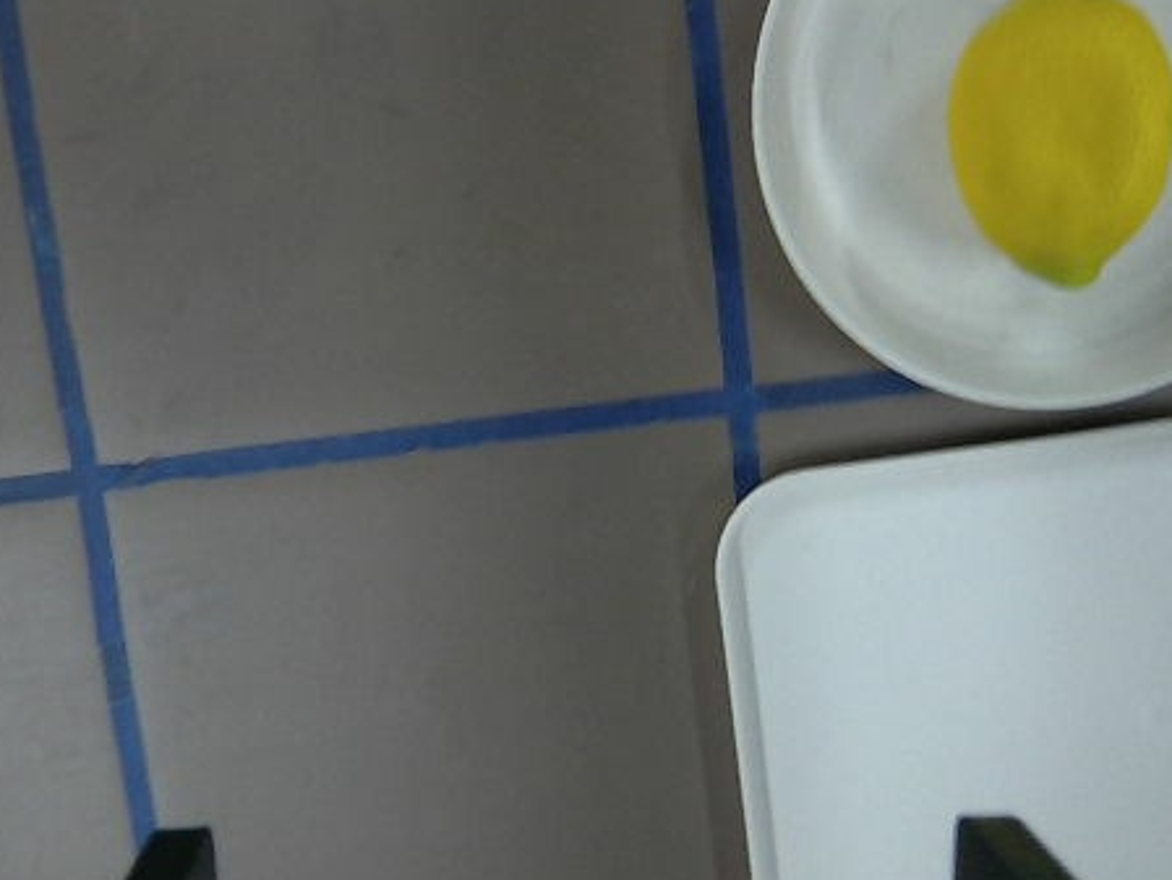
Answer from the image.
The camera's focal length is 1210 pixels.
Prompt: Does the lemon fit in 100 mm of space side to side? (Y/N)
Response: Y

